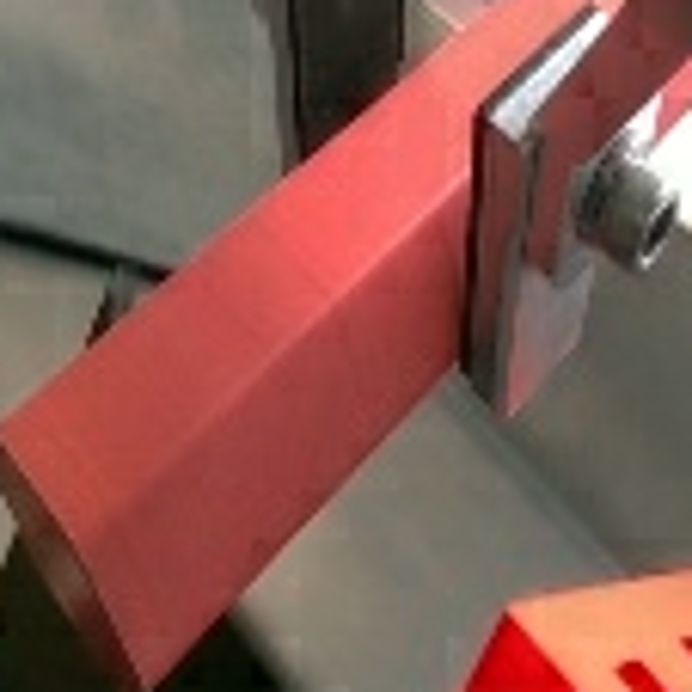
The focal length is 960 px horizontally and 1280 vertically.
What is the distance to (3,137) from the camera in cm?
39.0

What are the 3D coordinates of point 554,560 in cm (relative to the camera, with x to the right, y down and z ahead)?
(11.0, 8.6, 49.8)

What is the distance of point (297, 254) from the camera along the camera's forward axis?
119 mm

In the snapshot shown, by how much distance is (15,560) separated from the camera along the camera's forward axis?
0.213m

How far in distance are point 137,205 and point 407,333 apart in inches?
13.31

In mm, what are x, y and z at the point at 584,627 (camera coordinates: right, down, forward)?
(76, 68, 298)

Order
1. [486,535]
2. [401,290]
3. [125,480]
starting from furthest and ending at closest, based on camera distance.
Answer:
[486,535] → [401,290] → [125,480]

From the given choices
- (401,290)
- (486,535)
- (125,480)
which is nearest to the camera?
(125,480)

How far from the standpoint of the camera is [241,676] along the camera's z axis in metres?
0.175

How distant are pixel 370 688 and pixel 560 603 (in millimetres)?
65

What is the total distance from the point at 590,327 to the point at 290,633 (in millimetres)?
346

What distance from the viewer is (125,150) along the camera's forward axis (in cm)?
44.5

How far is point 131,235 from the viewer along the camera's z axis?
0.440 m

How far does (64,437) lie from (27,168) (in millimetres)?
313

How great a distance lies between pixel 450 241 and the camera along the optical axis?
12.8 centimetres

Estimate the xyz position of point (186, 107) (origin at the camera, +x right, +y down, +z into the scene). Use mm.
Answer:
(-78, -88, 485)

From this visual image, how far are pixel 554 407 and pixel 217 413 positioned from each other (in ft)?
1.657

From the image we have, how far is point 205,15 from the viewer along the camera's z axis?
0.509 meters

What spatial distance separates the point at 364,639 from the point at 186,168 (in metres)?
0.223

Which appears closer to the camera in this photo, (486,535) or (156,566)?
(156,566)

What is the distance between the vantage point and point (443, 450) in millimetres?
523

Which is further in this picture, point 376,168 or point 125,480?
point 376,168
